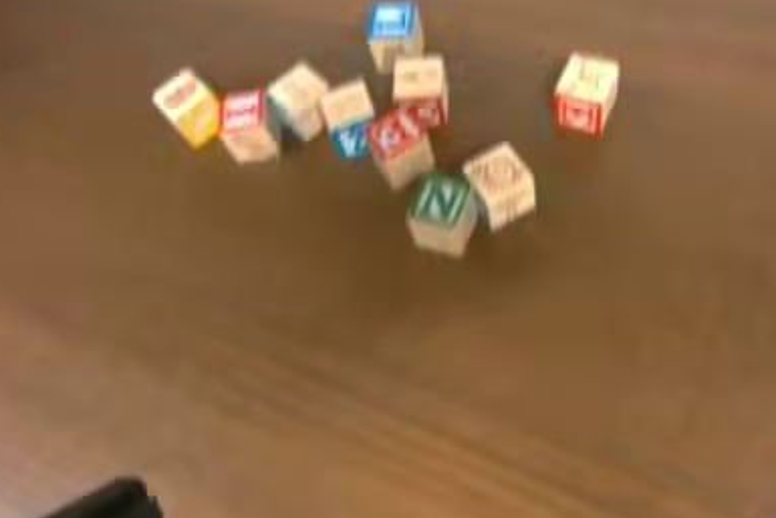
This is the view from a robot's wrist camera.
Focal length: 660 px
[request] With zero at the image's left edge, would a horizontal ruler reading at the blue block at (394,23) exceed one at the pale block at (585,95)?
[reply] No.
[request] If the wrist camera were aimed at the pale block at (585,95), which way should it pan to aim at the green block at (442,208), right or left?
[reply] Left.
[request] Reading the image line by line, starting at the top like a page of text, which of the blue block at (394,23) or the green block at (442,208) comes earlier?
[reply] The blue block.
